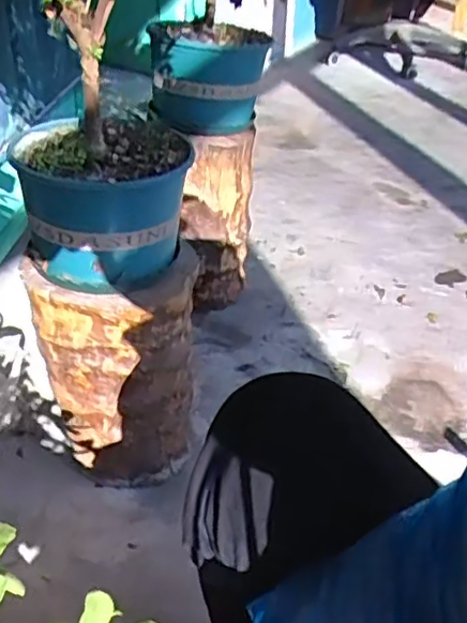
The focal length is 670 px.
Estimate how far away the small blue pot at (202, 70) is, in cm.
107.9
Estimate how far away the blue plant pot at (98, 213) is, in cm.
78.4
